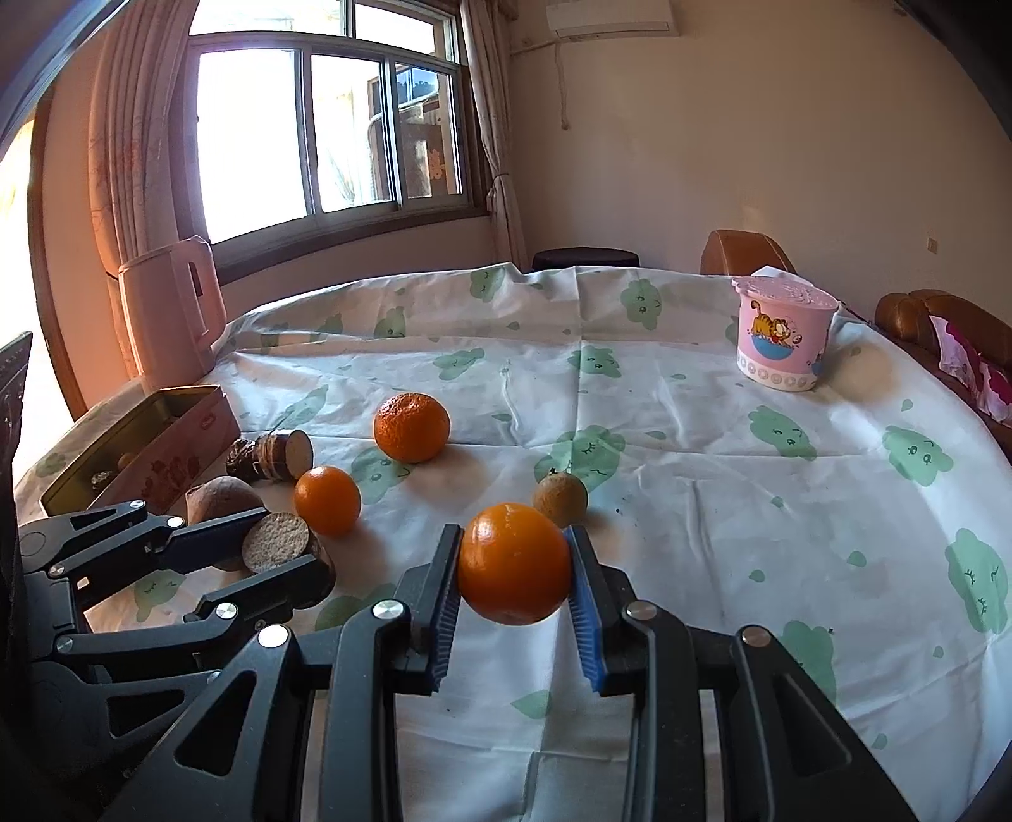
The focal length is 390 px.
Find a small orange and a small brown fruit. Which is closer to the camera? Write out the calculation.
Small orange: pixel (514, 572), depth ≈ 9.4 cm
Small brown fruit: pixel (560, 495), depth ≈ 17.2 cm
Compare the depths: 9.4 < 17.2
Closer: small orange
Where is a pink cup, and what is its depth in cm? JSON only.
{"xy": [785, 318], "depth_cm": 24.3}
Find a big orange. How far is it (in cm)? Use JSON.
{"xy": [328, 501], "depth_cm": 17.2}
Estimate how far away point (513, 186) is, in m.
2.159
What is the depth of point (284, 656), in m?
0.058
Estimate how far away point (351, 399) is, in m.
0.306
